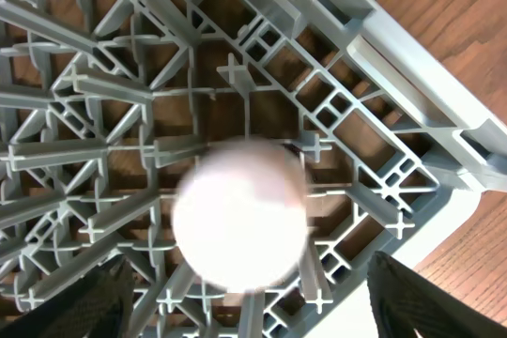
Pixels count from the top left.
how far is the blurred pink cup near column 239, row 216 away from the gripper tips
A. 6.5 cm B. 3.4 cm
B. 3.4 cm
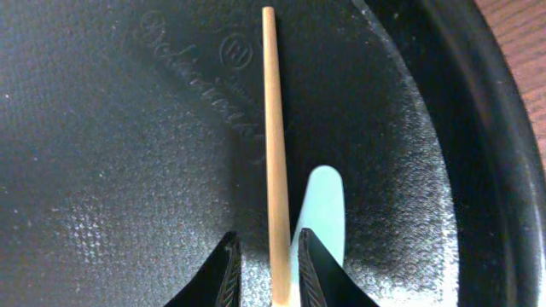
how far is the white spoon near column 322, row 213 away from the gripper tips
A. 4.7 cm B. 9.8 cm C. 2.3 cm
C. 2.3 cm
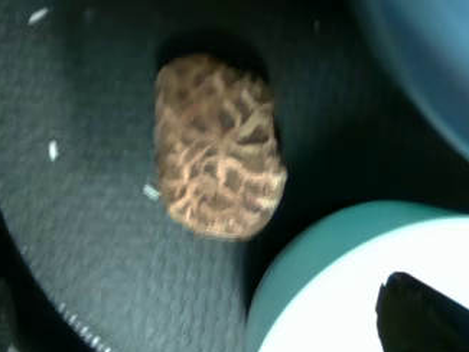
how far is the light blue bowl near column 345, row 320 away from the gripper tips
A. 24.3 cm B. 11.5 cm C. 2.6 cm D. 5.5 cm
B. 11.5 cm
